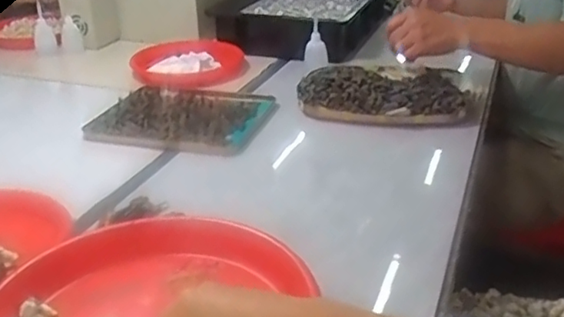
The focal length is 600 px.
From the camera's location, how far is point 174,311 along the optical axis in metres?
0.405

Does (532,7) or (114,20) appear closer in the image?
(532,7)

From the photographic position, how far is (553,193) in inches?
45.31

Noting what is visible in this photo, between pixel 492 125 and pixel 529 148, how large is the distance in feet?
0.267

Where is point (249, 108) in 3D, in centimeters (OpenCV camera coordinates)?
(-5.5, -8.5, 102.0)

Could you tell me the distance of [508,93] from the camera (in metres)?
1.228

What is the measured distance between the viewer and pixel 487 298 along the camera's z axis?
779 millimetres

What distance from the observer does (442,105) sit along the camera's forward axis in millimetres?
960

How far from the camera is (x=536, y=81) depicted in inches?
49.00

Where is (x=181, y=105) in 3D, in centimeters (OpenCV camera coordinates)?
(-17.3, -9.1, 103.8)

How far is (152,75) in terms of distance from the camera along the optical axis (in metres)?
1.156

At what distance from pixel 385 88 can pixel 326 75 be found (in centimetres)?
12.4

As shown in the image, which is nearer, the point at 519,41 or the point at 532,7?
the point at 519,41

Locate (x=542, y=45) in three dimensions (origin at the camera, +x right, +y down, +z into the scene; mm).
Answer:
(441, -191, 1022)

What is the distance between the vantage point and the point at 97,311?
579mm

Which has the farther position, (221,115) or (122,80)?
(122,80)

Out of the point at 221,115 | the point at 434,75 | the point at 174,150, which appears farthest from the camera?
the point at 434,75

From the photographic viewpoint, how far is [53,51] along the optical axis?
1.372 meters

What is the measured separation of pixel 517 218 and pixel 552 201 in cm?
7.4

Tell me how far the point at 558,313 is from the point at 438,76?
1.728 feet

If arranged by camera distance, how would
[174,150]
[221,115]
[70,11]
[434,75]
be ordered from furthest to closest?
[70,11], [434,75], [221,115], [174,150]

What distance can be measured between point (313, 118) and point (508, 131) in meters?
0.446

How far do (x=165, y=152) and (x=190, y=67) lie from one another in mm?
323
